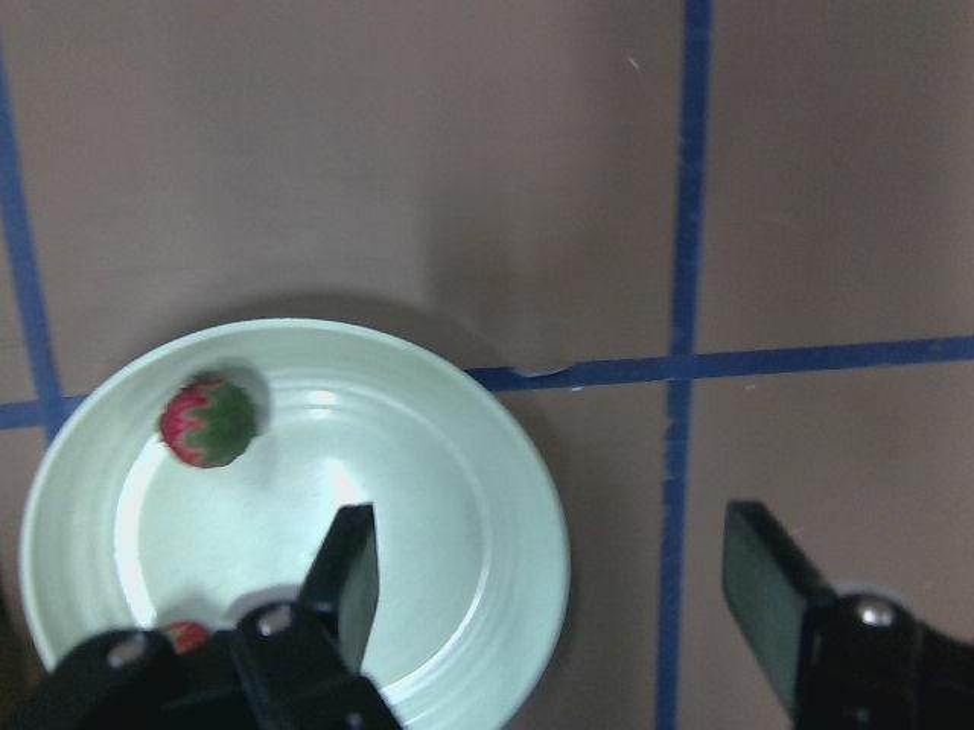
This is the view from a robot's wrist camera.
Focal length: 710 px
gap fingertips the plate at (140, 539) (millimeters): 188
